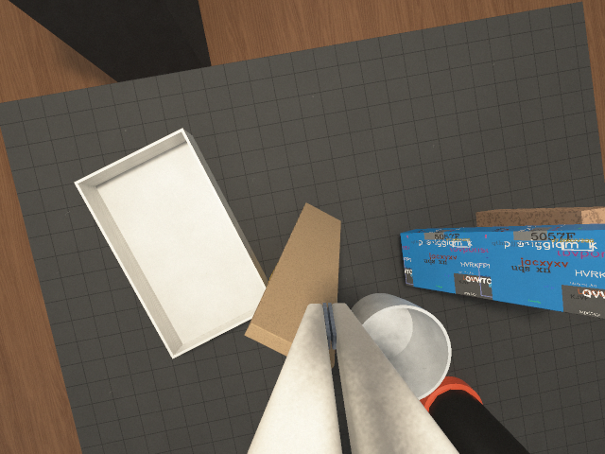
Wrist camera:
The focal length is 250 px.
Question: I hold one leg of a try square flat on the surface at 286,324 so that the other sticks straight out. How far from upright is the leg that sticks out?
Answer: Approximately 67°

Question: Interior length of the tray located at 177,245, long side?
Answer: Approximately 25.1 cm

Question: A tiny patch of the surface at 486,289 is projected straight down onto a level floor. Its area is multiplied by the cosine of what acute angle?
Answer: Approximately 56°

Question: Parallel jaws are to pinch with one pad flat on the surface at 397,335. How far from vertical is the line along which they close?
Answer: Approximately 0°

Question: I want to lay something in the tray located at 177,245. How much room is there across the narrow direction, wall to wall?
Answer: Approximately 14.6 cm

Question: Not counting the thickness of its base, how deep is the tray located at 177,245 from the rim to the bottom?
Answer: Approximately 2.9 cm

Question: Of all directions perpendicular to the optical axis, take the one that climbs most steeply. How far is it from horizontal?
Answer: Approximately 3°

